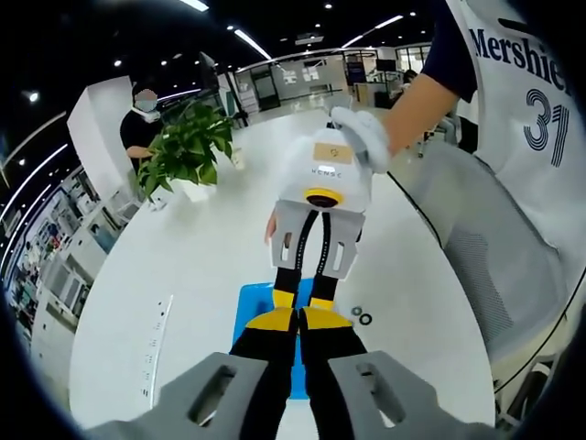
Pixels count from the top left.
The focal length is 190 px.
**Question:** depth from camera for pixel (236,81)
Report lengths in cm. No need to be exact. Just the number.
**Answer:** 490

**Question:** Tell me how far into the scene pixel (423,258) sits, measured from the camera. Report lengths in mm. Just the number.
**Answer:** 289

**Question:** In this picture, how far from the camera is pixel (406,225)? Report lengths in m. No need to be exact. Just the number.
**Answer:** 0.36

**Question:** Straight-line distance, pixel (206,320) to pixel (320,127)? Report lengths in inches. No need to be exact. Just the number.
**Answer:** 41

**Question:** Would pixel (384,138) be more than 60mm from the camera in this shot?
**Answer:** Yes.

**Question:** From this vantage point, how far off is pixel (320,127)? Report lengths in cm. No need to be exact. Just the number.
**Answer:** 101

